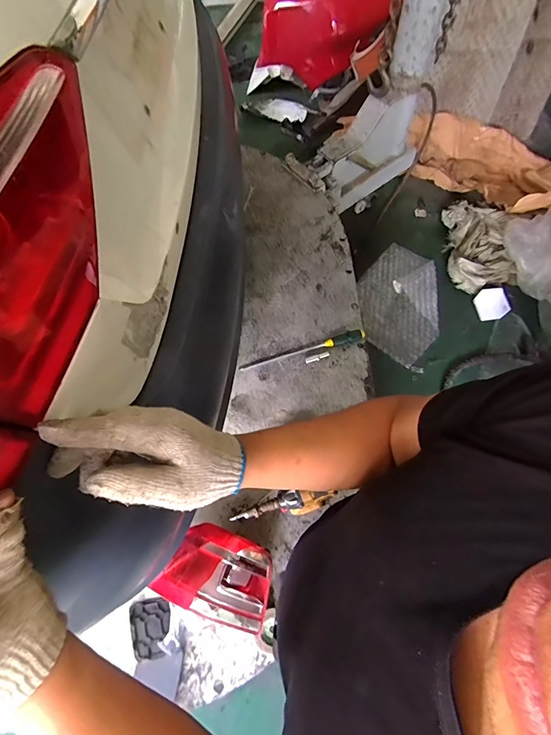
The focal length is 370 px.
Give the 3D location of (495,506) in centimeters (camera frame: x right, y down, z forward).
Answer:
(13.7, 8.7, 23.1)

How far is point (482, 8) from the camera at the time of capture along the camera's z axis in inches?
71.42

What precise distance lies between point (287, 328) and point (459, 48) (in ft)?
6.427

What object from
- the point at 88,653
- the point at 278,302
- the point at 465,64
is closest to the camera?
the point at 88,653

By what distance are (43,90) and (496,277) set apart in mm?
1962

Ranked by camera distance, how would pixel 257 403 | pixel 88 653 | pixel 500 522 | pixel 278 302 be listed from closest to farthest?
pixel 500 522 < pixel 88 653 < pixel 257 403 < pixel 278 302

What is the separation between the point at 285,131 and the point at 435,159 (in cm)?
94.6

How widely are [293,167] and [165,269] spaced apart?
124.2cm

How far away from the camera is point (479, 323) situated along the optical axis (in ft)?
5.809

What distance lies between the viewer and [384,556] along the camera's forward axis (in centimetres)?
27.4

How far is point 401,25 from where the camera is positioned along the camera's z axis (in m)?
1.317

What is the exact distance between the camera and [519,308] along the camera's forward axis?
174.2cm

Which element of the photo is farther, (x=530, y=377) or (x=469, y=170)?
(x=469, y=170)

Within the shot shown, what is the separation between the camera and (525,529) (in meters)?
0.212

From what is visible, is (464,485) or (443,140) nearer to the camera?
(464,485)

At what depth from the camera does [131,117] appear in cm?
47.4

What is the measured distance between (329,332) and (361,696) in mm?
1031

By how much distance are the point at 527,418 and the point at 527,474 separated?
41mm

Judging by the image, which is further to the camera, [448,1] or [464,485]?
[448,1]

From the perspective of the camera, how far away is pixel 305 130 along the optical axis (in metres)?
2.325

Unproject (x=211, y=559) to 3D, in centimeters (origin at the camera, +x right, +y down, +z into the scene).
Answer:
(-14.6, 43.5, 83.8)

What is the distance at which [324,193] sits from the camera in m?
1.441

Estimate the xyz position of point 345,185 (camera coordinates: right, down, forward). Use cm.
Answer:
(30.7, -79.3, 160.7)
